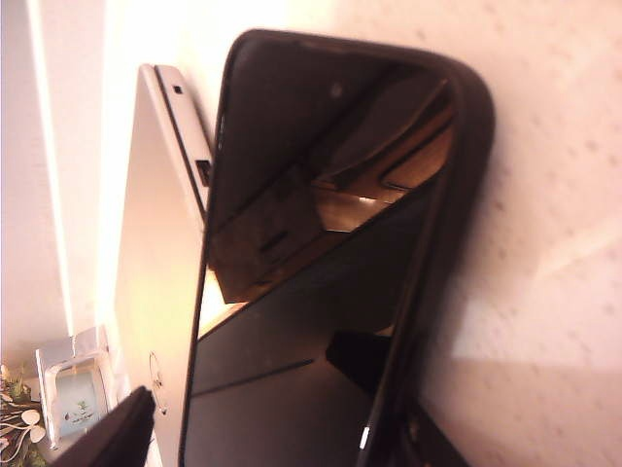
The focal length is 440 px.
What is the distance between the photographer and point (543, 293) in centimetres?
6.5

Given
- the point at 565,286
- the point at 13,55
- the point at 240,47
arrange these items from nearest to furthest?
the point at 565,286 < the point at 240,47 < the point at 13,55

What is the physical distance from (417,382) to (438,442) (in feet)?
0.045

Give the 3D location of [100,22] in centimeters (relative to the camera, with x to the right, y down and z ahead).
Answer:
(-14.5, -14.0, 29.8)

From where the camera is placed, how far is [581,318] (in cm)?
6.1

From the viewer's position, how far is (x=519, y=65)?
0.207ft

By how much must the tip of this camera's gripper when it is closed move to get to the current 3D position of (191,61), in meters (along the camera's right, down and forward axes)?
(-0.039, -0.102, 0.074)

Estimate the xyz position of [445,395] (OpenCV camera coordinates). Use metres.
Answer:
(0.025, 0.031, 0.086)

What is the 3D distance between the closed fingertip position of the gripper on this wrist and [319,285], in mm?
27

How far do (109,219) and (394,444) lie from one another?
14.55 inches

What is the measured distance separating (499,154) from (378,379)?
0.153ft

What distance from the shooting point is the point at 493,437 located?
0.077 m

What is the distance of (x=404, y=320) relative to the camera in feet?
0.254

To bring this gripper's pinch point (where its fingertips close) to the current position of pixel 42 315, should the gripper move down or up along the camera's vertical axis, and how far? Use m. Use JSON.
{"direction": "down", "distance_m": 0.121}

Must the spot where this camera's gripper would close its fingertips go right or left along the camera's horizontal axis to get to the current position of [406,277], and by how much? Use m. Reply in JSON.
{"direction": "right", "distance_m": 0.024}

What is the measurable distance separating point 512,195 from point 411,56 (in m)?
0.026

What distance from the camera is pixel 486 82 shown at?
0.222ft

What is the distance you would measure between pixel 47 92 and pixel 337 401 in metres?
0.417

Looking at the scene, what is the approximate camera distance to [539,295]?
0.066 meters

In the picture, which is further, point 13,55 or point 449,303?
point 13,55

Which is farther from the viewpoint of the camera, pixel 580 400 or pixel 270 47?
pixel 270 47

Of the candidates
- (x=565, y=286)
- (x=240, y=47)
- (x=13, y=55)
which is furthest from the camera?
(x=13, y=55)

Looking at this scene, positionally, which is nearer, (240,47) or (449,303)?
(449,303)

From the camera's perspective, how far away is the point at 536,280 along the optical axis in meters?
0.066

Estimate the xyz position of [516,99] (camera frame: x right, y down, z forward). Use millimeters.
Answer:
(29, -19, 64)

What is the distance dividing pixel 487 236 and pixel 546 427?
3.1 centimetres

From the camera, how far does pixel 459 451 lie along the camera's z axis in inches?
3.06
